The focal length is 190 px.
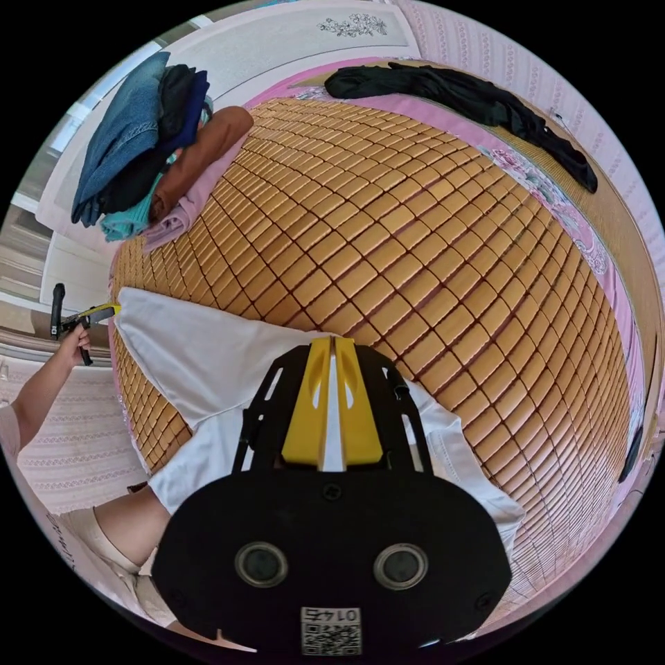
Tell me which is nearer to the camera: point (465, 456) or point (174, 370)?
point (465, 456)

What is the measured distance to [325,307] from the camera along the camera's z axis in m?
0.189

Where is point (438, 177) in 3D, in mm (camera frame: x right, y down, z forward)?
(131, -202, 170)

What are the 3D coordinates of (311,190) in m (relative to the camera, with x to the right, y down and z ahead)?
(-0.028, -0.195, 0.209)

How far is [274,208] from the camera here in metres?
0.221

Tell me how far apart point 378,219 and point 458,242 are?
0.293 feet

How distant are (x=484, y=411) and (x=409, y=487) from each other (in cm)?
16.0

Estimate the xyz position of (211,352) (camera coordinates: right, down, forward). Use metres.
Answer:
(-0.154, 0.015, 0.219)

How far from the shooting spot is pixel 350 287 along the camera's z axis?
18.5cm

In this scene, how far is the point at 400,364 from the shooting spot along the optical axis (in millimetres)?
169

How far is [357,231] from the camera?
0.617 feet

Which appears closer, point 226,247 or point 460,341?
point 460,341

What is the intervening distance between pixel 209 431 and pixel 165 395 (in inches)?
4.29

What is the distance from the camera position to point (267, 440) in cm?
6.2

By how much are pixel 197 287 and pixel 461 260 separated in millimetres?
339

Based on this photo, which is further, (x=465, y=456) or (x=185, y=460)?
(x=185, y=460)

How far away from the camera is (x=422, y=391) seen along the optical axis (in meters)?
0.154

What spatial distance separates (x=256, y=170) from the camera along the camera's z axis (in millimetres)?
247

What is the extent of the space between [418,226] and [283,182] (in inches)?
7.90

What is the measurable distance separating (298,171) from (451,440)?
1.268 feet

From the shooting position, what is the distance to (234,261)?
0.226 m
